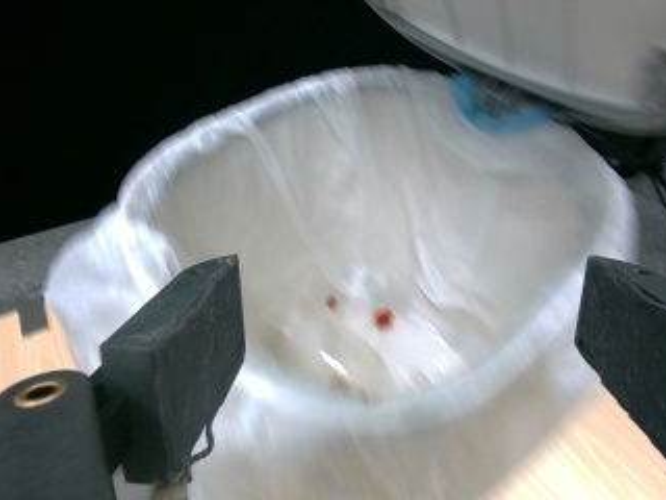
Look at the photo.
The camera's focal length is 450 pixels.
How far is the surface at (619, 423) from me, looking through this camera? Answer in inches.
14.0in.
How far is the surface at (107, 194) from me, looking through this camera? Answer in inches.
43.3in.
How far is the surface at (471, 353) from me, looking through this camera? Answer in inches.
13.3in.
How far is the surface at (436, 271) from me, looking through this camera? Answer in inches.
13.1in.
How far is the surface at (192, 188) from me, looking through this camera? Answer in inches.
9.0in.
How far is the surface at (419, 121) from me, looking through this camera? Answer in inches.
10.6in.
